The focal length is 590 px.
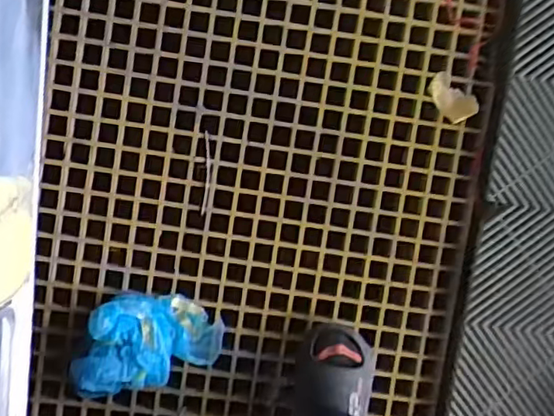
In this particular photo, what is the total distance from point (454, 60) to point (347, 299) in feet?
1.32

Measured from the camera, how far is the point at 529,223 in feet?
2.98

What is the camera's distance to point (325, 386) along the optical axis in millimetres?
909

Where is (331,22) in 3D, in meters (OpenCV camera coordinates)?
(0.082, -0.278, 0.889)

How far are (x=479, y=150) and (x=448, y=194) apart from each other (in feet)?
0.27

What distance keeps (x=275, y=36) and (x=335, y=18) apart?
0.313ft

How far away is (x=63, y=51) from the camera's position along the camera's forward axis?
857mm

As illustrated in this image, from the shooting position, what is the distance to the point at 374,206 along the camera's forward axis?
924 millimetres

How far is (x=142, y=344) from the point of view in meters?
0.88

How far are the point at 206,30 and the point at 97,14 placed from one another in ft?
0.51

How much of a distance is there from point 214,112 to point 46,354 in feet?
1.48

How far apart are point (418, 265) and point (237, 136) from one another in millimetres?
351

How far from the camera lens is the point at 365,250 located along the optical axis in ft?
3.05

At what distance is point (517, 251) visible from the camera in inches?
36.07

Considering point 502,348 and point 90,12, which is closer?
point 90,12

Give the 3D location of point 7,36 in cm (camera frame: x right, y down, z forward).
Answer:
(-20.5, -13.0, 45.0)

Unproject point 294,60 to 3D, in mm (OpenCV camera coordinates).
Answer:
(26, -223, 892)

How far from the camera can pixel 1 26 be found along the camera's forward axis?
0.44 metres

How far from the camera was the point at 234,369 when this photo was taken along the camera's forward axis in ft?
3.06
